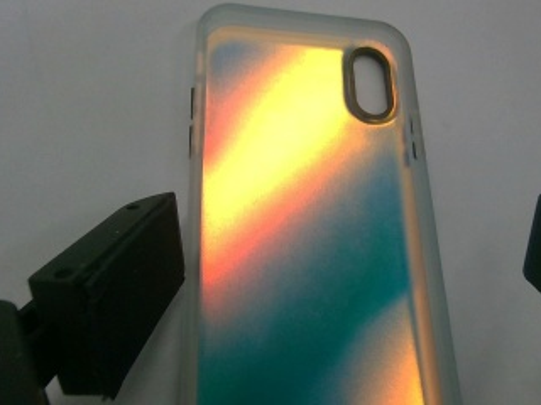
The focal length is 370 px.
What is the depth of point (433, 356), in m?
0.111
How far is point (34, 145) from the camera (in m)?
0.103
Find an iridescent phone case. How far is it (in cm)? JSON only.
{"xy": [311, 237], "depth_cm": 11.4}
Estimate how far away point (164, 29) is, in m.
0.124
